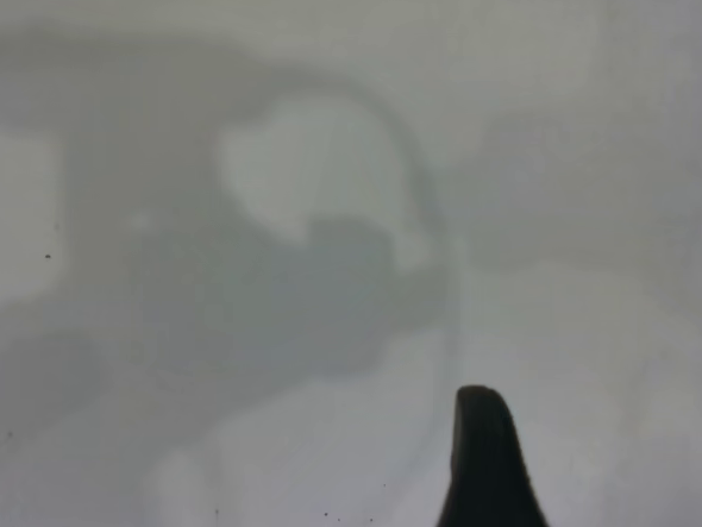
Query: If you measured from the camera, would the spot at (559,61) or the spot at (30,284) be closer?
Result: The spot at (30,284) is the nearer one.
Query: How far does the camera sit from the spot at (161,441)? No need to be exact.
Result: Close to 252 mm.
Query: Length of the straight line joining the spot at (607,37) and the spot at (30,284)? No need to be exact.
Result: Just about 220 mm.
Query: Estimate the distance between the camera and the spot at (607,37). No need to be exact.
Result: Looks like 273 mm.
Query: Find the distance between the spot at (348,378) and the camera. No need to be exact.
Result: I'd say 267 mm.
